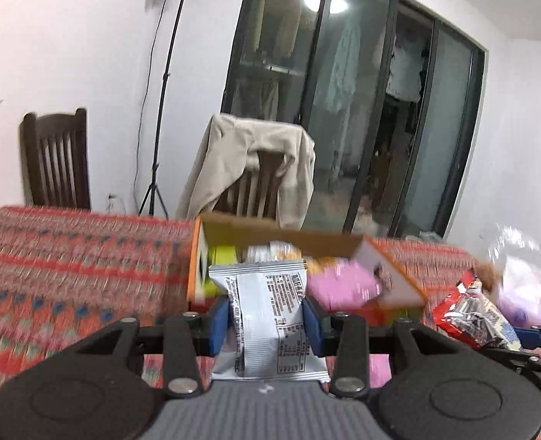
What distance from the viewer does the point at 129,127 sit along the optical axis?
1.404 m

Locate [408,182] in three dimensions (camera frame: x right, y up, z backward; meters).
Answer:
(1.238, 0.346, -2.332)

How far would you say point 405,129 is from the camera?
7.888 feet

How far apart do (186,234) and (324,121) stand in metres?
1.808

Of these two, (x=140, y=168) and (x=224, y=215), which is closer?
(x=224, y=215)

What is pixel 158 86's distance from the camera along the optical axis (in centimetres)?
147.6

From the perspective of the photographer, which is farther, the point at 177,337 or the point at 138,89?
the point at 138,89

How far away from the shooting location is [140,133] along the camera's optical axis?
60.45 inches

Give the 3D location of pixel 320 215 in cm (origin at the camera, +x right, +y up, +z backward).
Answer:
(41.4, 4.1, -233.7)

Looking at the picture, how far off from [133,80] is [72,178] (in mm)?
757

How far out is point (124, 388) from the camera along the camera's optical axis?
51 mm

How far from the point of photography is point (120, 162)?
1380 millimetres

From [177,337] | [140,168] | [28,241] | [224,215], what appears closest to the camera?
[177,337]

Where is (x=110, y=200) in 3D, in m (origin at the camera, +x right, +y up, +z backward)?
(-0.856, 0.113, -1.356)

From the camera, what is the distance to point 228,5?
1.469 metres

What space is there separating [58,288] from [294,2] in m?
2.223

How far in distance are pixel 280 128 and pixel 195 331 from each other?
4.032ft

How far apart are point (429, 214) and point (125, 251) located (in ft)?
9.036

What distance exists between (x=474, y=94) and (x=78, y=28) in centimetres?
306.2

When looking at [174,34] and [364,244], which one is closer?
[364,244]

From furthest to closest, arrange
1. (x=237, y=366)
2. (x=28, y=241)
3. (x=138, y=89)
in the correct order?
(x=138, y=89) > (x=28, y=241) > (x=237, y=366)

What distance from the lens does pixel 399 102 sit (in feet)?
7.769

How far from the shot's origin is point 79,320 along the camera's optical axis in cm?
28.1
